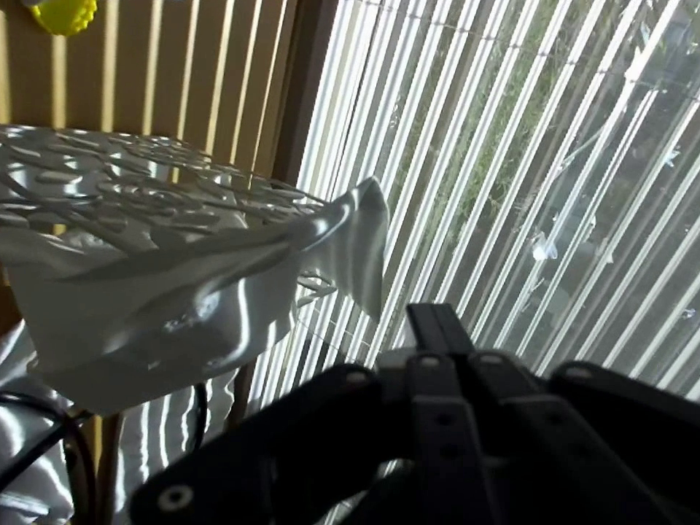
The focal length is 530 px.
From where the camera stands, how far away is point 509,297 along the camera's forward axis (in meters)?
0.49

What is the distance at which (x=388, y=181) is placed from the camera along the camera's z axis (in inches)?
19.44

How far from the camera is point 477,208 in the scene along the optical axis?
0.47 meters

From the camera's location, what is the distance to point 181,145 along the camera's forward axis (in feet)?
1.22

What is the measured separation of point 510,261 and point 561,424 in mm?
394

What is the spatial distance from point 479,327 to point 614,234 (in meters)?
0.14

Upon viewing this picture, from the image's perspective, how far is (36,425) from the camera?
359 mm

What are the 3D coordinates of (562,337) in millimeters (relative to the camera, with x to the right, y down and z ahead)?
(189, 67, 480)

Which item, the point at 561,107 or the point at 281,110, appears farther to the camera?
the point at 281,110

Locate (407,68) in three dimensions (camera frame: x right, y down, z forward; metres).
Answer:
(0.048, -0.163, 0.452)

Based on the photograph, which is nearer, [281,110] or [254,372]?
[281,110]

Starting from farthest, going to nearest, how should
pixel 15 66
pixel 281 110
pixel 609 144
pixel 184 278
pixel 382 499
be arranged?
pixel 281 110 > pixel 609 144 > pixel 15 66 > pixel 184 278 > pixel 382 499

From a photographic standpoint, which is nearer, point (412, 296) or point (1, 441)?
point (1, 441)

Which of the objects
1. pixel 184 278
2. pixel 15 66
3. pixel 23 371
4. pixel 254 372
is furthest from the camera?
pixel 254 372

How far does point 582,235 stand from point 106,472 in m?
0.46

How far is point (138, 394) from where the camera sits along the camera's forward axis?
0.603ft

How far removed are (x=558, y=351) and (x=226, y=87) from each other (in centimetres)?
36.2

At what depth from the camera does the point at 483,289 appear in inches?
19.44

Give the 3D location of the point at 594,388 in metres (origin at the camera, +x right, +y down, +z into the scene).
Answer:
(0.052, 0.027, 0.114)

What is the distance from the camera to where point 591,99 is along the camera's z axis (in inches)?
16.06

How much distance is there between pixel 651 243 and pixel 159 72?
38.3 centimetres

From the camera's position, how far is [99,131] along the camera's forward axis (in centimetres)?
32.7

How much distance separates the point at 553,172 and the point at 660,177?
0.246ft
